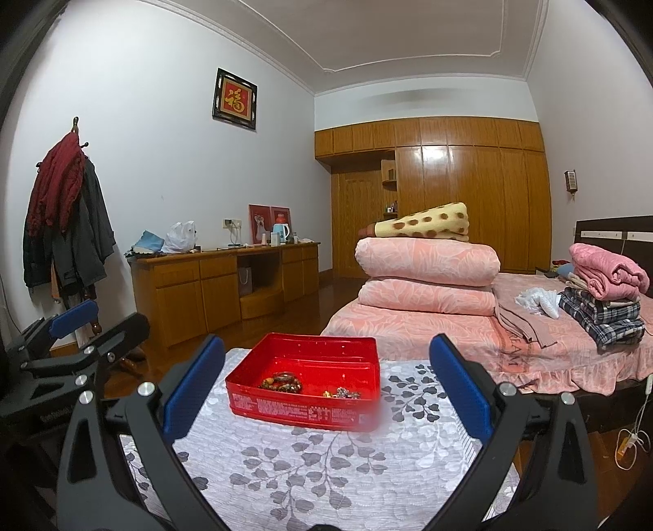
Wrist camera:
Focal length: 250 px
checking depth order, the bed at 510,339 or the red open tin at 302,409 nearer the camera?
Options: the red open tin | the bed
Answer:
the red open tin
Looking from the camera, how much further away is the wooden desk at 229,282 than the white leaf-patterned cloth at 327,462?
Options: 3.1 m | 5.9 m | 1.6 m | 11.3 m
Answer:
1.6 m
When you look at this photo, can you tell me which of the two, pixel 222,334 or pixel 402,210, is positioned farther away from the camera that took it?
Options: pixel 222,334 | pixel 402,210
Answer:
pixel 402,210
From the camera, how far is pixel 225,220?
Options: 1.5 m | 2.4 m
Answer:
2.4 m
